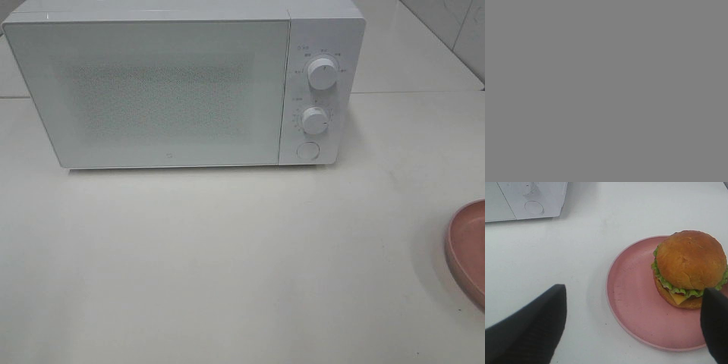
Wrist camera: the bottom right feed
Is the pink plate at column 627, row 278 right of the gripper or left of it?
left

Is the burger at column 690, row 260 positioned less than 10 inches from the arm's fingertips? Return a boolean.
True

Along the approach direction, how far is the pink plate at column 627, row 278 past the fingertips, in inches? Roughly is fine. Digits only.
10

